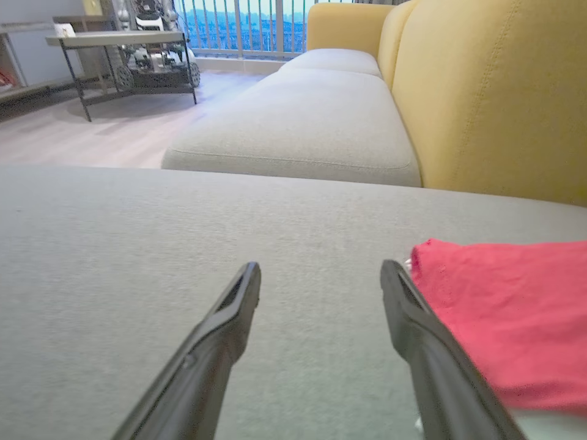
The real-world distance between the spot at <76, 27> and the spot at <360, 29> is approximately 213 centimetres.
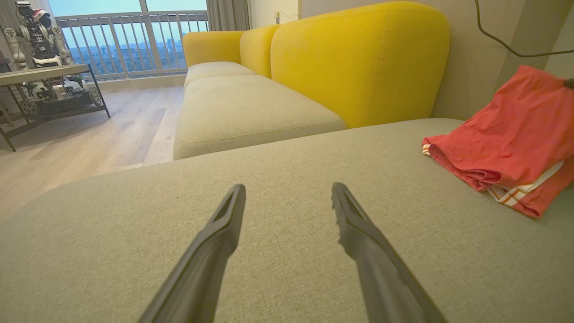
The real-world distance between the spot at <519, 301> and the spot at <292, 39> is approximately 121 centimetres.
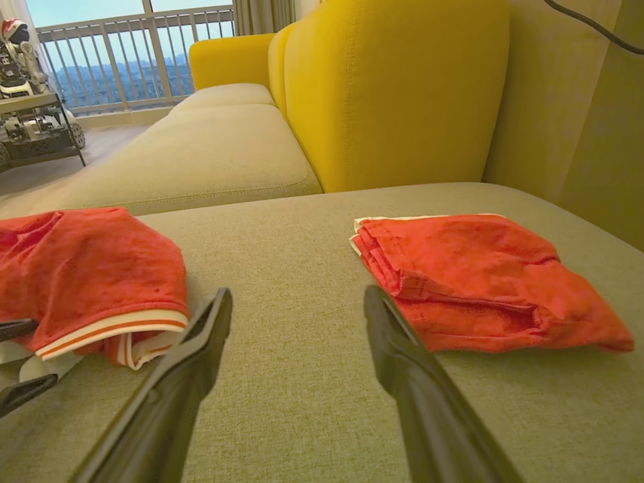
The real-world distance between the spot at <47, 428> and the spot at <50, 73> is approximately 414 centimetres.
